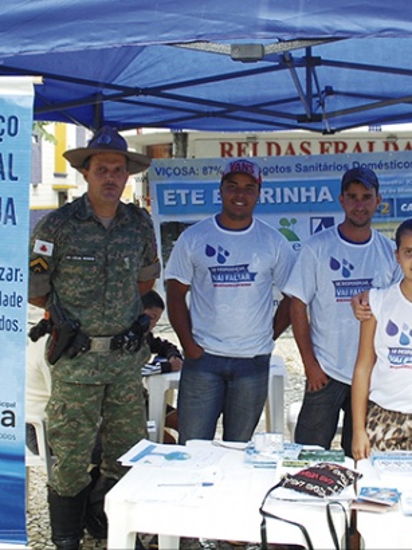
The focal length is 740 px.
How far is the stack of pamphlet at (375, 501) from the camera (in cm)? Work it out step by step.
Edge pixels: (352, 500), (398, 503)
Real span ≈ 13.0 cm
Span in pixels = sqrt((398 - 352)^2 + (503 - 500)^2) = 46 px
Distance = focal length * real span / span in pixels = 740 * 13.0 / 46 = 209.1 cm
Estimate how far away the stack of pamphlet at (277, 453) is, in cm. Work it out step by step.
Edge pixels: (244, 449), (302, 449)
Real span ≈ 20.0 cm
Span in pixels = 302 - 244 = 58 px
Distance = focal length * real span / span in pixels = 740 * 20.0 / 58 = 255.2 cm
